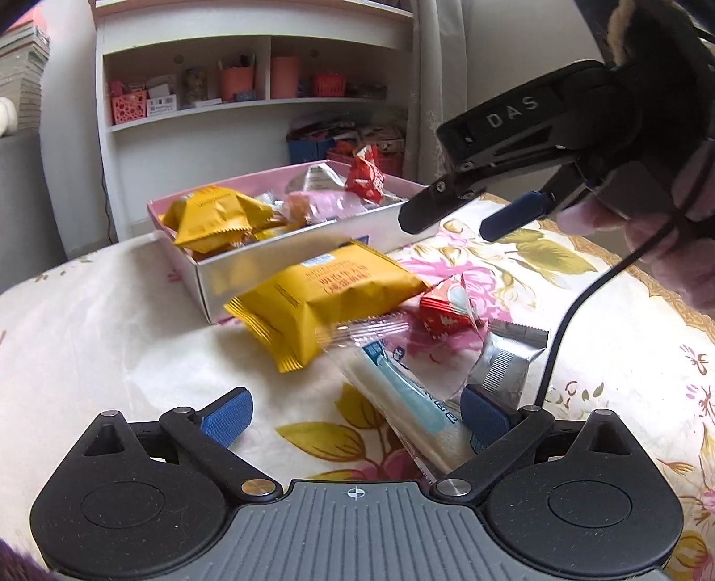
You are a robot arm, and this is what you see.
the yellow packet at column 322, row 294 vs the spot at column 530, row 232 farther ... The spot at column 530, row 232
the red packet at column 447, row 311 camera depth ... 7 inches
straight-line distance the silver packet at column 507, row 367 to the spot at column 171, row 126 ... 46 inches
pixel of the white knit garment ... Can't see any white knit garment
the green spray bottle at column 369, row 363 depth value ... Not in this picture
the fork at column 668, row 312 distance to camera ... Not in this picture
